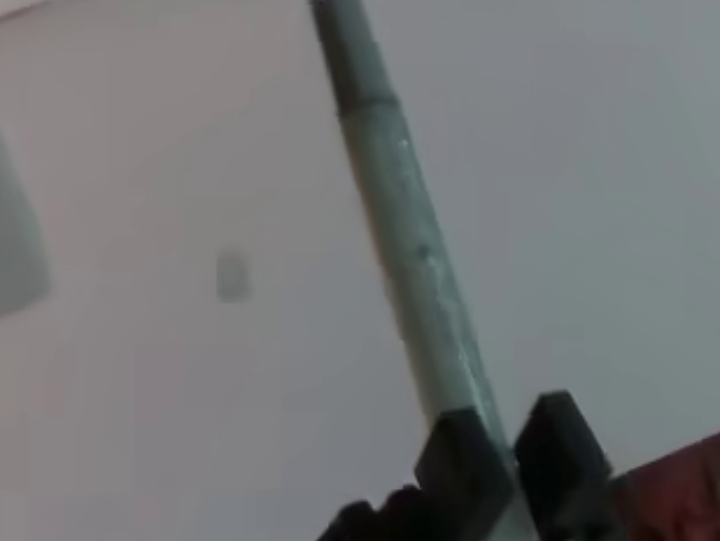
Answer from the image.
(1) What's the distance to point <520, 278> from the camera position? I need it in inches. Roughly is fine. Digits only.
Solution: 35
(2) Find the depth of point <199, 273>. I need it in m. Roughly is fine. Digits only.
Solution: 0.86
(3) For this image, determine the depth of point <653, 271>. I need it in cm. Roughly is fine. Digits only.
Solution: 90
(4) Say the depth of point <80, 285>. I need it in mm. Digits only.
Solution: 852
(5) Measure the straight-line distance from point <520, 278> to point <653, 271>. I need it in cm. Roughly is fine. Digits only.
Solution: 8
